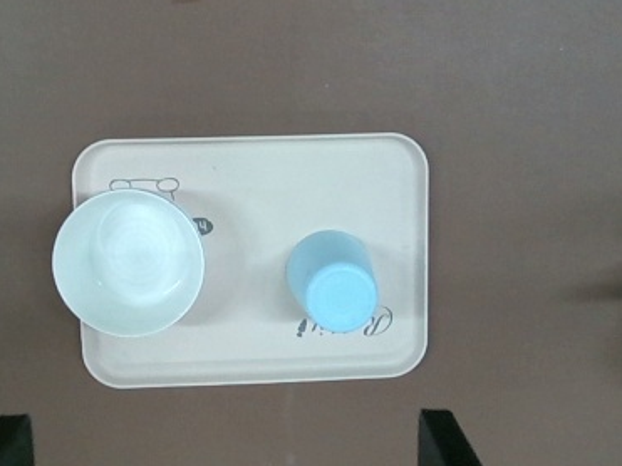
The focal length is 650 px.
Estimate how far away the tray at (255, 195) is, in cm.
58.6
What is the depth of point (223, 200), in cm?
56.9
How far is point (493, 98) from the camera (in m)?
0.569
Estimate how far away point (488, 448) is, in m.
0.607
